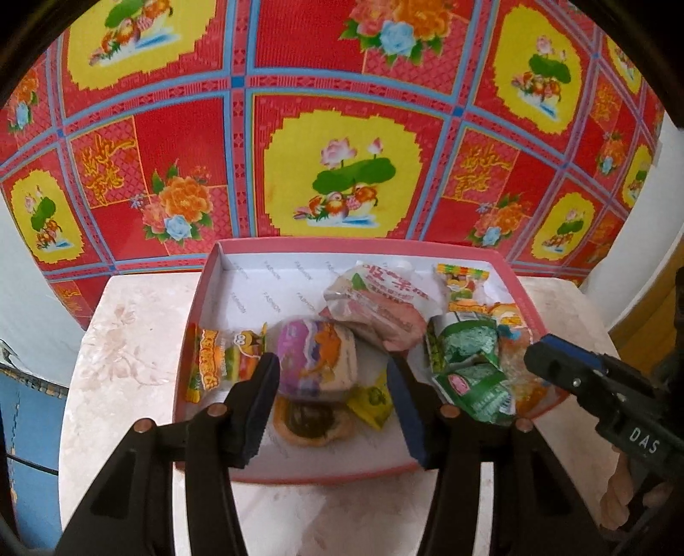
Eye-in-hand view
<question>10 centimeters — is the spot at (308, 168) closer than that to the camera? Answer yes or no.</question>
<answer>No</answer>
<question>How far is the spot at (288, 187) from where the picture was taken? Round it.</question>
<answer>Approximately 18 centimeters</answer>
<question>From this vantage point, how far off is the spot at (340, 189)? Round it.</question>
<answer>Approximately 18 centimeters</answer>
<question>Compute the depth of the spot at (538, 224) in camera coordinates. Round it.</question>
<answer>Approximately 22 centimeters</answer>
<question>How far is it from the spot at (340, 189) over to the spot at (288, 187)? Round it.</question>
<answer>Approximately 4 centimeters</answer>
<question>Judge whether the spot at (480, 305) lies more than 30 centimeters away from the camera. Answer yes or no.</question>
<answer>No</answer>
